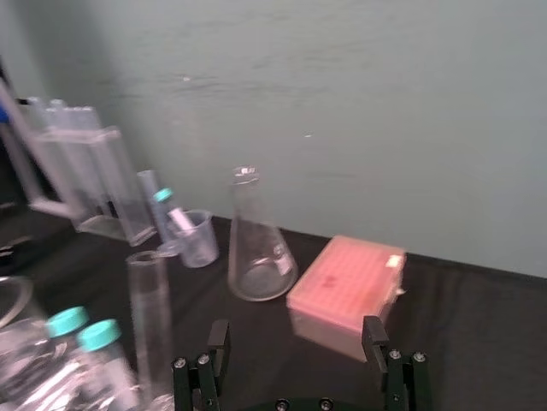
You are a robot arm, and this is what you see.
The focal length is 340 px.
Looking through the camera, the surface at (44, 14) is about 87.4 centimeters away.
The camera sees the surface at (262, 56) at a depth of 65.0 centimeters.
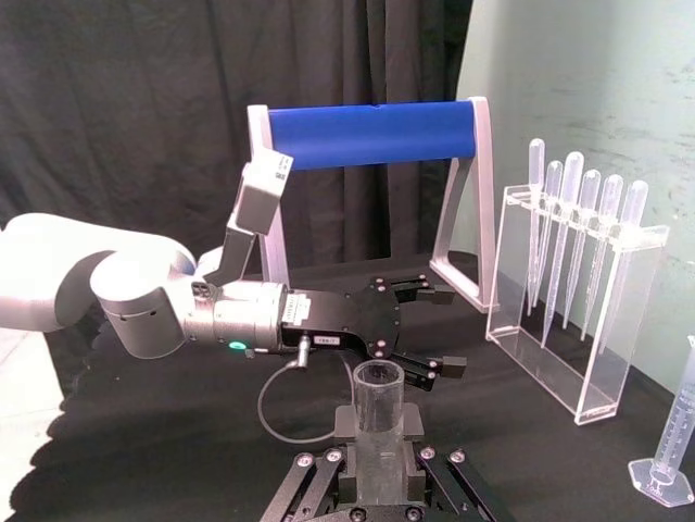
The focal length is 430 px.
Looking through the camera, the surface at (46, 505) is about 33.5 centimeters away.
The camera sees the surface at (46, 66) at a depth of 102.0 centimeters.
